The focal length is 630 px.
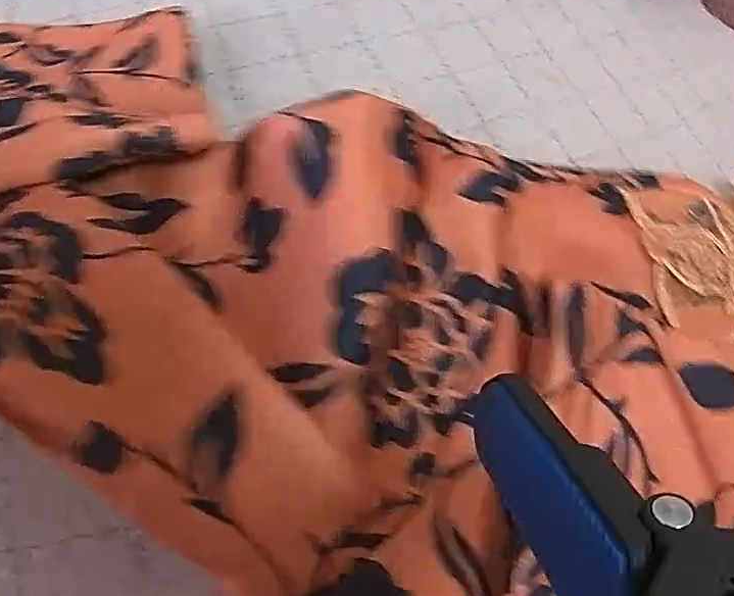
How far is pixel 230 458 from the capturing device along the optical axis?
0.462 ft

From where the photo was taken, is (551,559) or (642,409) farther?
(642,409)

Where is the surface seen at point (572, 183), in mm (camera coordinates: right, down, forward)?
(88, -44, 254)

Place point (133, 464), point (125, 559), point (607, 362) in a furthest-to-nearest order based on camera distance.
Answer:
point (607, 362)
point (125, 559)
point (133, 464)

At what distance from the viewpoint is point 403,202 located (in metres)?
0.21

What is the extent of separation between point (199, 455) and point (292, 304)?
6.4 cm

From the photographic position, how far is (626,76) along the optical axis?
1.098 feet

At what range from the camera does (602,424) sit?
18.9 centimetres

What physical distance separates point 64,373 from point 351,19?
0.840 feet

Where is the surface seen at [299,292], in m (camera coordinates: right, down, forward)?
(-0.020, -0.002, 0.190)

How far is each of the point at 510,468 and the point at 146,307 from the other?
10.3 centimetres

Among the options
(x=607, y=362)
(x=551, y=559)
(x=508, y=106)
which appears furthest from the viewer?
(x=508, y=106)

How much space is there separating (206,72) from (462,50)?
13.6 cm

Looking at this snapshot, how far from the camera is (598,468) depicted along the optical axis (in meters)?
0.09

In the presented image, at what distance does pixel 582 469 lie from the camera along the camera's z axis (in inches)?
3.48

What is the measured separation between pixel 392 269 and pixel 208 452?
0.08m

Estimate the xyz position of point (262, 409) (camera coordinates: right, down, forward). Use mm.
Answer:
(-25, 28, 154)

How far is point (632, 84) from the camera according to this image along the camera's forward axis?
0.33 meters

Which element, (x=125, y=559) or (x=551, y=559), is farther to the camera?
(x=125, y=559)

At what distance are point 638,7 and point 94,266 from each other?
40.0 cm

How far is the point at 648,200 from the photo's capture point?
25.7cm

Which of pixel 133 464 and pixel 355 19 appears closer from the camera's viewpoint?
pixel 133 464

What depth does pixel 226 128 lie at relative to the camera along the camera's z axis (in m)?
0.25
